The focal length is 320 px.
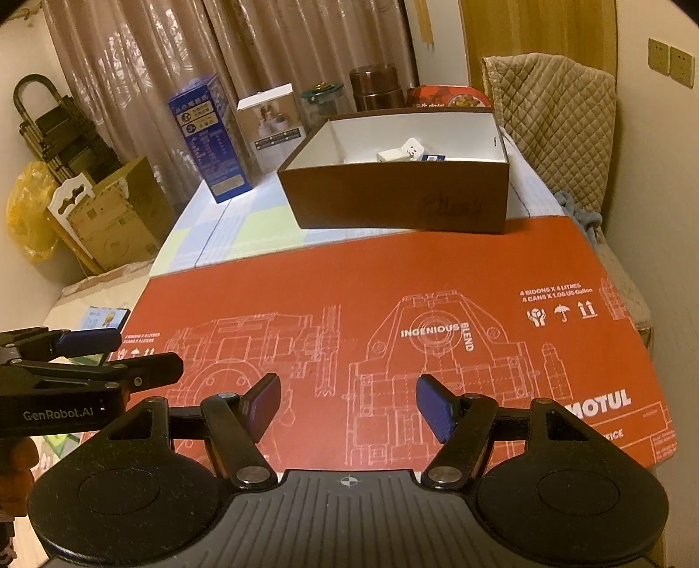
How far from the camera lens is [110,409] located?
0.109m

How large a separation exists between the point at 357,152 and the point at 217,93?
1.139 ft

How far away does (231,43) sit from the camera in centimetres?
107.2

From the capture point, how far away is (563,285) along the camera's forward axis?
355 mm

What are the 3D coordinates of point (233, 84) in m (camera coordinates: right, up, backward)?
(-0.557, 1.060, -1.256)

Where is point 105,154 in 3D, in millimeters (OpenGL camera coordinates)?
(-1529, 931, -1465)

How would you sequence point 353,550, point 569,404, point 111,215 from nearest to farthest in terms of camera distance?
1. point 353,550
2. point 569,404
3. point 111,215

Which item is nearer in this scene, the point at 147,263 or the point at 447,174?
the point at 447,174

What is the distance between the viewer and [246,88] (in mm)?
1266

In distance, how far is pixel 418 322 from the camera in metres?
0.376

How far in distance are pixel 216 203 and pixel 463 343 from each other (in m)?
0.627

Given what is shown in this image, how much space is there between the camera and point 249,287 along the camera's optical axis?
487mm

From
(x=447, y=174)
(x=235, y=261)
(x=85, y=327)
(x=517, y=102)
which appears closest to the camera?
(x=447, y=174)

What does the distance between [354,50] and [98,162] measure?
63.28 inches

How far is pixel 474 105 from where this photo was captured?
580mm

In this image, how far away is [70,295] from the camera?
119.0cm

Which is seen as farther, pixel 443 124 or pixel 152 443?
pixel 443 124

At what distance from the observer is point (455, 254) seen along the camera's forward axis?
435 mm

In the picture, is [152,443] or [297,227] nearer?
[152,443]

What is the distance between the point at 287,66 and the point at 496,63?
3.754 ft

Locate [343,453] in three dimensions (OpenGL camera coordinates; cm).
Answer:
(-0.5, -14.6, -29.3)

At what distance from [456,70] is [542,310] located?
76.8 cm

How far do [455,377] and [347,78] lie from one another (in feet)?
4.944
